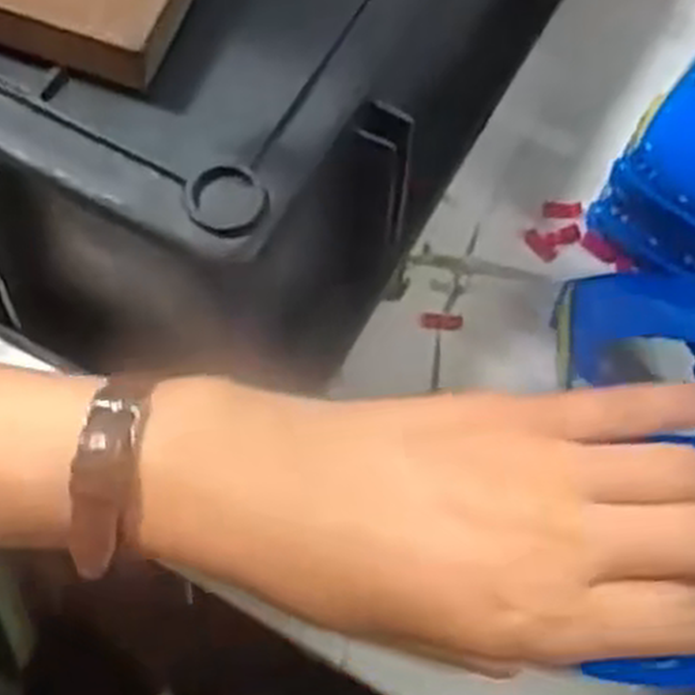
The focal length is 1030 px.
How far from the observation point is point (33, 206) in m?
0.32

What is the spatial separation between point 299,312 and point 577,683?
0.15 metres

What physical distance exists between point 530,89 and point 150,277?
16.2 centimetres

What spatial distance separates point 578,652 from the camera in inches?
9.87

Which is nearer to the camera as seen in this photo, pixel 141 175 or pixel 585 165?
pixel 141 175

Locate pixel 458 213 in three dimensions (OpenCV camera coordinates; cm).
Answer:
(3.9, -4.7, 37.1)

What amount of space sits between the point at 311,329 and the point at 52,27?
0.13m

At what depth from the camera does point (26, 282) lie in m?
0.34

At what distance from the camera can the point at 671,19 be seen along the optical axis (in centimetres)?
40.8

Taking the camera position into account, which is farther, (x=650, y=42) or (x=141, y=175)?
(x=650, y=42)

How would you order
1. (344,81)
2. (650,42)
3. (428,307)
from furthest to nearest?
(650,42), (428,307), (344,81)

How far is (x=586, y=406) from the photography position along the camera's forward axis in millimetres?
275

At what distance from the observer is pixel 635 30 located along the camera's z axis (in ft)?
1.32

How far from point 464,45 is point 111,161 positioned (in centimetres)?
15.2

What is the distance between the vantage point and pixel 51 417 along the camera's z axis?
0.26 m

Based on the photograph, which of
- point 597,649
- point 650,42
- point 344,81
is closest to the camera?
point 597,649

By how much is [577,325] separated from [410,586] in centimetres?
13.6

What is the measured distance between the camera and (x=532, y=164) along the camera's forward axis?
0.38 m

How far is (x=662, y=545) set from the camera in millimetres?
254

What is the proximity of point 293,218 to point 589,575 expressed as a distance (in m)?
0.14

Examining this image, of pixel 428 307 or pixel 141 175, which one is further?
pixel 428 307

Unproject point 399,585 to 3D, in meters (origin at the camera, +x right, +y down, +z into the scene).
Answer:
(0.013, 0.058, 0.247)

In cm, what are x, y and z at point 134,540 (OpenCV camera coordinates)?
(-5.3, 4.8, 25.2)
